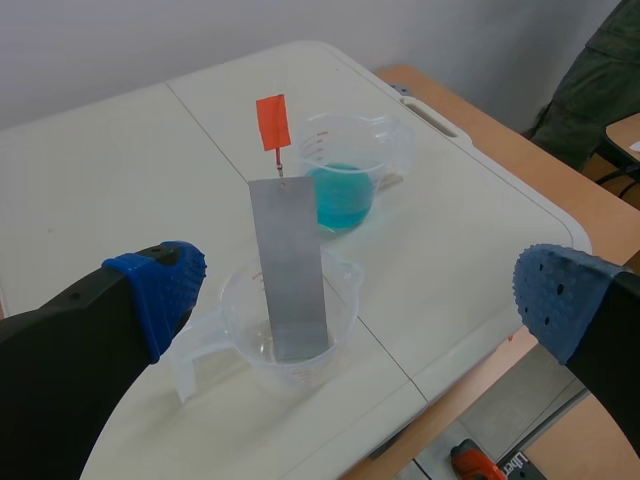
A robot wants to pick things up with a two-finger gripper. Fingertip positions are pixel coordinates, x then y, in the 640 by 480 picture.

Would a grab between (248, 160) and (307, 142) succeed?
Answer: Yes

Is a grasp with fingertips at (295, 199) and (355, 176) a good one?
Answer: No

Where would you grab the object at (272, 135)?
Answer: [[243, 151], [308, 144]]

